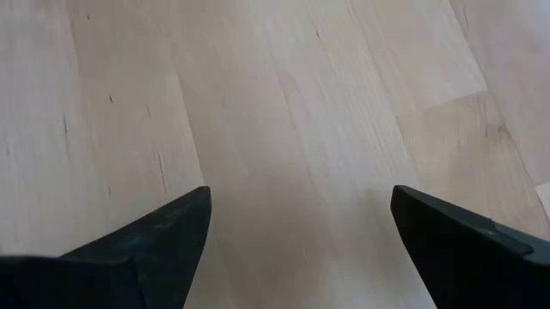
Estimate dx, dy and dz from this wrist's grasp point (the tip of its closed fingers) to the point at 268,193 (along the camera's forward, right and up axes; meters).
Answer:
(0.018, -0.013, 0.002)

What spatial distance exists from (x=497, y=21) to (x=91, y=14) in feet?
0.677

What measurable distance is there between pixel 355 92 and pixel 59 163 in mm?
143

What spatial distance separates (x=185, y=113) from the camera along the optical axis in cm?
13.4

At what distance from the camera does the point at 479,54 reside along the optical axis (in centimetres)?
13.6

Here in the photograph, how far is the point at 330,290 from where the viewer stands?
0.119 m

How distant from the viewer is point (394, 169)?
12.8cm

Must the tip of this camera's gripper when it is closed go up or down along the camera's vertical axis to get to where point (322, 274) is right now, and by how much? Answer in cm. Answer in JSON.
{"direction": "down", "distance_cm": 3.2}

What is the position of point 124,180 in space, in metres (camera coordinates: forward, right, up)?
(0.129, -0.069, -0.011)

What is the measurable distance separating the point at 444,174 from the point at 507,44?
7.5cm

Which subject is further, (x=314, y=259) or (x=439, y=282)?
(x=314, y=259)

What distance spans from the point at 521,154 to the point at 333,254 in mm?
98

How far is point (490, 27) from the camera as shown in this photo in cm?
13.9

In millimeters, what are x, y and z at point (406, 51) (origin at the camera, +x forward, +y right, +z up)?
(137, 65, 52)

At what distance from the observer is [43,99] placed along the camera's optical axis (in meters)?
0.136

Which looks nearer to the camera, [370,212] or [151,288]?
[151,288]

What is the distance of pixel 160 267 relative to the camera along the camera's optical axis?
7.0 centimetres

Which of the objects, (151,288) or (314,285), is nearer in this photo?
(151,288)

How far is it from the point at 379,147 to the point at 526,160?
6.7 centimetres

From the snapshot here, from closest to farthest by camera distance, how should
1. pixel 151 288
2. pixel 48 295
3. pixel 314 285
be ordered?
pixel 48 295 < pixel 151 288 < pixel 314 285

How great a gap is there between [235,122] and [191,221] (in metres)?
0.059

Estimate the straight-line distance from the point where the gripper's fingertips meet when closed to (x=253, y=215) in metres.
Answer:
0.027

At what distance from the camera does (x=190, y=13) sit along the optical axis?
0.468ft

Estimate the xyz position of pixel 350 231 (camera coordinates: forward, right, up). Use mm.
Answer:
(123, 33, -33)

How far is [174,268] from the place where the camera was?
0.252 feet

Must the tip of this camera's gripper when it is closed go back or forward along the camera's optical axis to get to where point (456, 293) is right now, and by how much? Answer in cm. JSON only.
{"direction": "back", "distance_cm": 3.4}

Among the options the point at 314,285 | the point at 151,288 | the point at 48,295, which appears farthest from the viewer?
the point at 314,285
